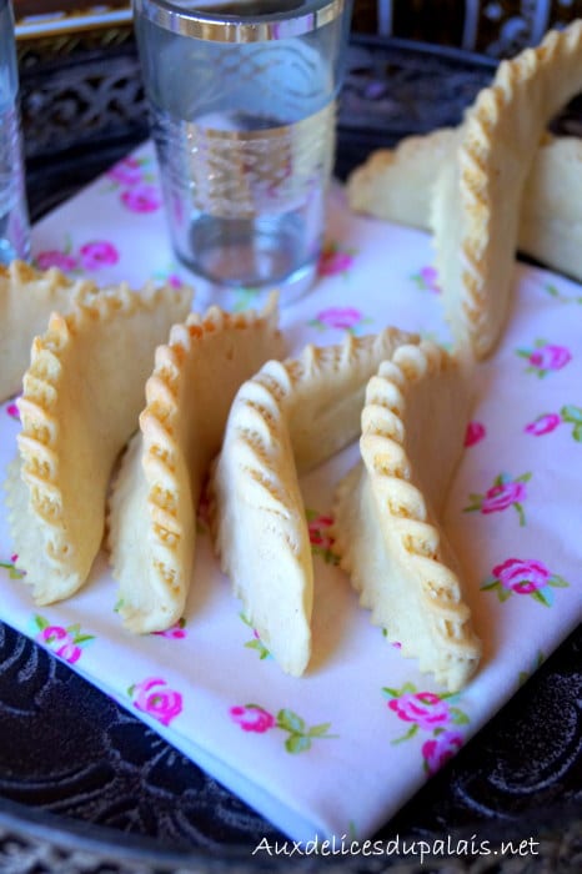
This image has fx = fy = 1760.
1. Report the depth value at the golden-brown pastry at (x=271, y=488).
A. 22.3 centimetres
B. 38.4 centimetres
B
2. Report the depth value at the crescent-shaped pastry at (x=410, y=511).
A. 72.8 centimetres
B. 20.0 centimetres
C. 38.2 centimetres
C
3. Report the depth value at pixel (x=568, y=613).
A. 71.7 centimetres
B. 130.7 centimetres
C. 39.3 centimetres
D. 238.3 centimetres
C
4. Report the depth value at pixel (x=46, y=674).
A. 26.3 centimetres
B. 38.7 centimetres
B
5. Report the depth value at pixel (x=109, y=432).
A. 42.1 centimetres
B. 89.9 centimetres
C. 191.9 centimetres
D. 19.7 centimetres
A
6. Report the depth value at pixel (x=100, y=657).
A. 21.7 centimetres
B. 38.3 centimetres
B
